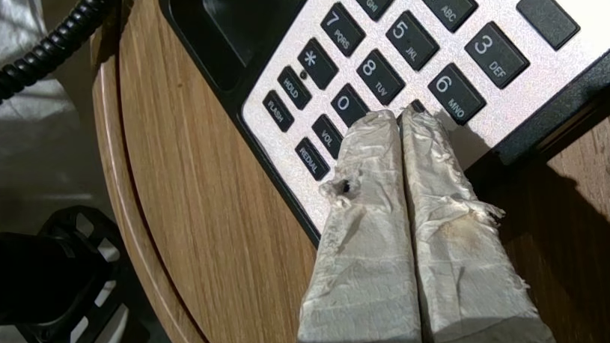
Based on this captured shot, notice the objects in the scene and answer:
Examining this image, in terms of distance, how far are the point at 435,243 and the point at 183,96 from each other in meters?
0.215

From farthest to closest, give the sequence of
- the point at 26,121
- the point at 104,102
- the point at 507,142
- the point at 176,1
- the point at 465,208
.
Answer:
the point at 26,121 > the point at 104,102 > the point at 176,1 > the point at 507,142 > the point at 465,208

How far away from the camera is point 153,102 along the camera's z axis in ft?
0.945

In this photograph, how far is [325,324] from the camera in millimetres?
70

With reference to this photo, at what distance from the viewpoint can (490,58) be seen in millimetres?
117

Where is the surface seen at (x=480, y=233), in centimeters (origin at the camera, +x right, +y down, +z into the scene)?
(3.0, 1.1, 8.1)

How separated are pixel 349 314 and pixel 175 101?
0.743 ft

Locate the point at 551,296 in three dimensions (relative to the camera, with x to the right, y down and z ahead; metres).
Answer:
(0.085, 0.043, 0.158)

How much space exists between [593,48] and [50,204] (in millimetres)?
616

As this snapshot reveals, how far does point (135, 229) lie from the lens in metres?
0.306

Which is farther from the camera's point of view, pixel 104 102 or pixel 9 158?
pixel 9 158

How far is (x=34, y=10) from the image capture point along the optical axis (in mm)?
423

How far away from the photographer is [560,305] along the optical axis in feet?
0.513

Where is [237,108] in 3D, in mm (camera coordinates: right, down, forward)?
(-27, -25, 197)

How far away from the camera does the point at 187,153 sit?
0.275 m

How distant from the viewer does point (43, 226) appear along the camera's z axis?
571mm

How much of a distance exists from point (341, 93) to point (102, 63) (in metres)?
0.208

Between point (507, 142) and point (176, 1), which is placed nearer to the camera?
point (507, 142)

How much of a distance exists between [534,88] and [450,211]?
48mm

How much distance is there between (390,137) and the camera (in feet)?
0.349

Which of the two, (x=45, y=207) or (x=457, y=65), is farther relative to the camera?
(x=45, y=207)

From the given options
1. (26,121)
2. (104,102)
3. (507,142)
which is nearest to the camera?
(507,142)

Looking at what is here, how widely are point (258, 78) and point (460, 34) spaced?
86 millimetres
